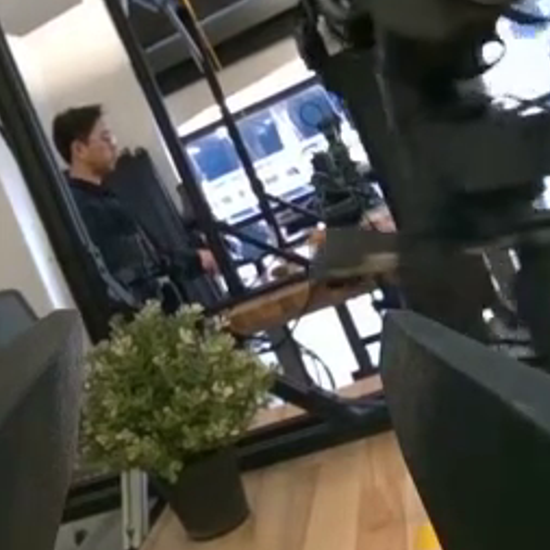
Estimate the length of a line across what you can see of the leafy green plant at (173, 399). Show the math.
Actual span ≈ 16.0 cm
Edges: (157, 474), (193, 306)
Apparent span = √((193 − 157)² + (474 − 306)²) = 172 px
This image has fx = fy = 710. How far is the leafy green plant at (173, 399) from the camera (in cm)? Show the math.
Distance from the camera = focal length × actual span / apparent span = 710 × 16.0 / 172 = 66.0 cm
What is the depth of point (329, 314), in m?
1.861
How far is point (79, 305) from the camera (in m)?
0.791
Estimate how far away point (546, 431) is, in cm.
6.9
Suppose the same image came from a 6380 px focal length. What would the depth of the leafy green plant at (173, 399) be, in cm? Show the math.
Distance from the camera = focal length × actual span / apparent span = 6380 × 16.0 / 172 = 593.5 cm
